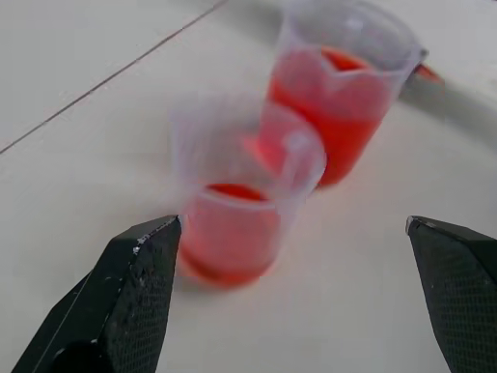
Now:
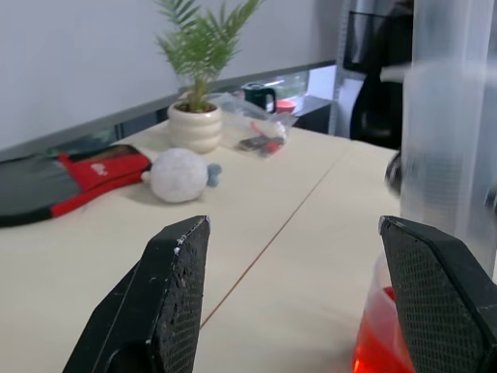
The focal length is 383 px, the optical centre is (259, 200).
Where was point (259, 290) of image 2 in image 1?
[184, 53]
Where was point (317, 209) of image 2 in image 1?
out of view
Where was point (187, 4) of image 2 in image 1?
out of view
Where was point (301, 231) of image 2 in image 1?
[248, 10]
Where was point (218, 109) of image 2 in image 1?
out of view
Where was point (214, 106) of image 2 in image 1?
out of view
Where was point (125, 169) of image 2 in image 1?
out of view
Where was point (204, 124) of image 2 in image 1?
out of view
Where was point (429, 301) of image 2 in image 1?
on the gripper
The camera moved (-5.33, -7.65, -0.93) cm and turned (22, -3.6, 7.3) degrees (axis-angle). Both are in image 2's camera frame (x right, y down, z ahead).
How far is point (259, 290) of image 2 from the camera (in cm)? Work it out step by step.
In image 1: (184, 53)
Lens distortion: small
Corrected for the turn = (184, 53) rotated by (-22, 3.6, -7.3) degrees = (205, 215)
Shift in y = 215 - 290 = -75 px
Pixels from centre = 215 - 200 = 15 px
Depth = (focal length * move down - pixels from centre * move ahead) / shift = (383 * (-7.65) - 15 * (-0.93)) / (-75) = (-2929.95 - (-13.95)) / (-75) = -2916 / (-75) = 38.9 cm
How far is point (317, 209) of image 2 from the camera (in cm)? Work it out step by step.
In image 1: out of view, so can't triangulate
Depth by eye: about 53.5 cm
